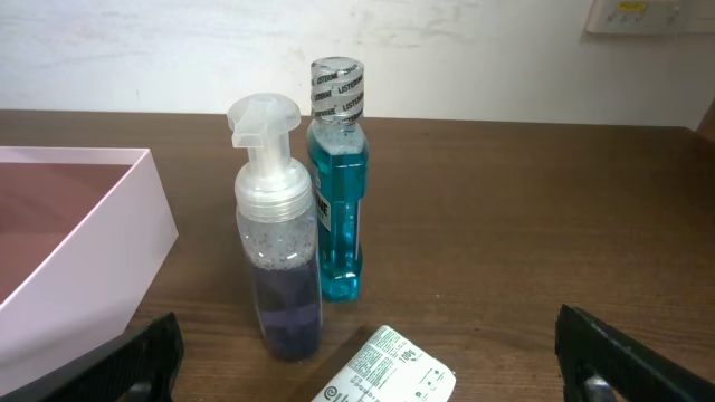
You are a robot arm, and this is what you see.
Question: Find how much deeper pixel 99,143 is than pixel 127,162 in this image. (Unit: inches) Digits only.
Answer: 8.4

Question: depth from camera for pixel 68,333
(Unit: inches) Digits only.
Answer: 8.4

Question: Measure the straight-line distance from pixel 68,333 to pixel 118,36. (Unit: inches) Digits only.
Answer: 19.2

